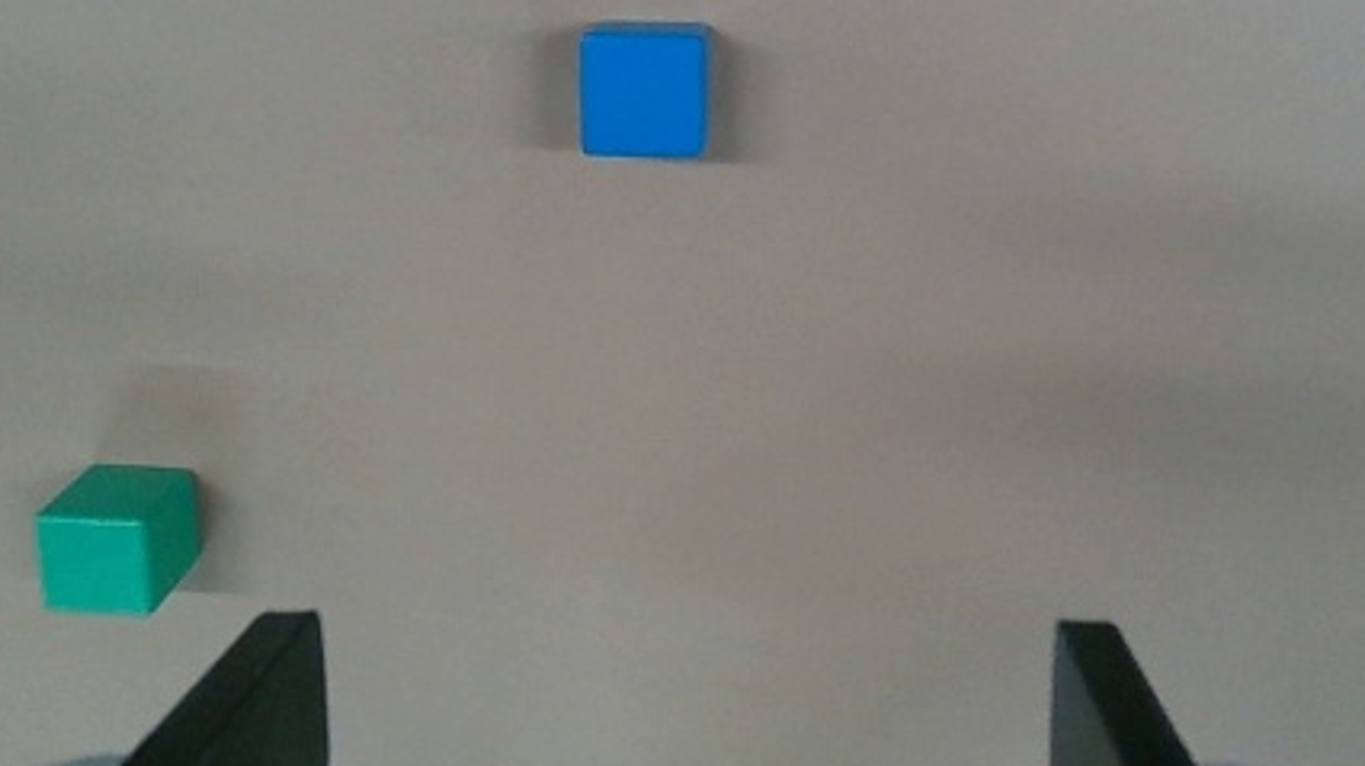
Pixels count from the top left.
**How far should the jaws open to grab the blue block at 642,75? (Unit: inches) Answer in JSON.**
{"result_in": 2.0}

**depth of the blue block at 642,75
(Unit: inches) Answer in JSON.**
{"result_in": 19.5}

